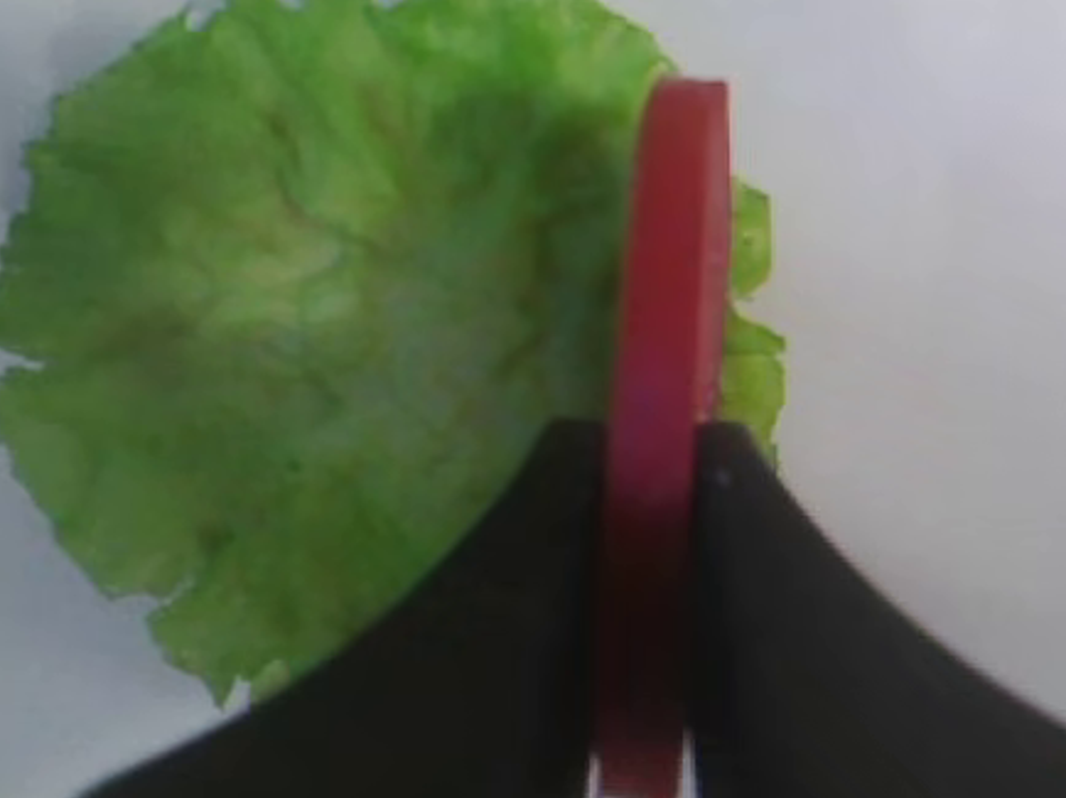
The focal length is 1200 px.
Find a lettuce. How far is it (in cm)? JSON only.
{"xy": [303, 293], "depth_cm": 18.9}
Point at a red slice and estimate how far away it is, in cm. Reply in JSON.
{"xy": [679, 239], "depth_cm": 10.9}
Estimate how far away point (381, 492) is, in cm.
19.1
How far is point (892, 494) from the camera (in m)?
0.205
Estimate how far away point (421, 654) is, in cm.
7.5
